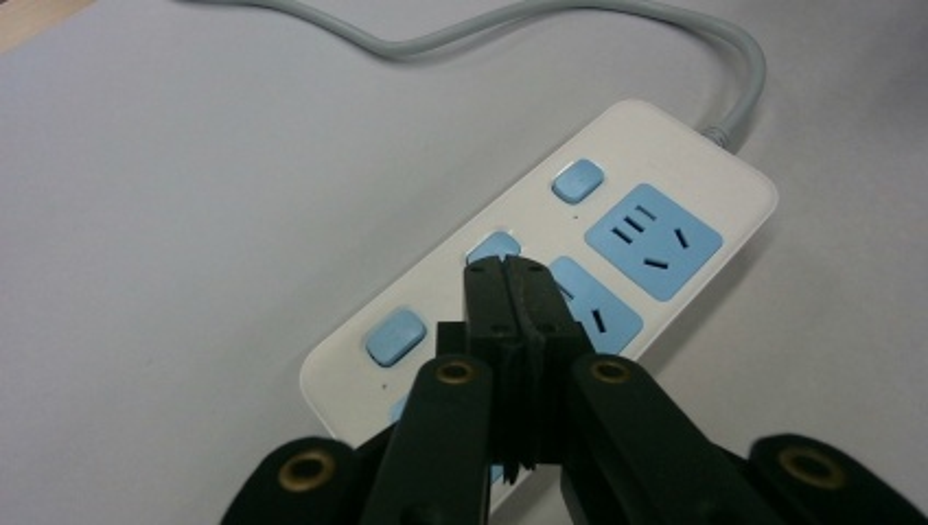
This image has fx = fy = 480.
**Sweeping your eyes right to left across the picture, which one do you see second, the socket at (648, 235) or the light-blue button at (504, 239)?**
the light-blue button

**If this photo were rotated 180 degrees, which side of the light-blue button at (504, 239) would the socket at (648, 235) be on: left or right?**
left

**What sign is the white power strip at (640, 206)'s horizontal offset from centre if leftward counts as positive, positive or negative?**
negative

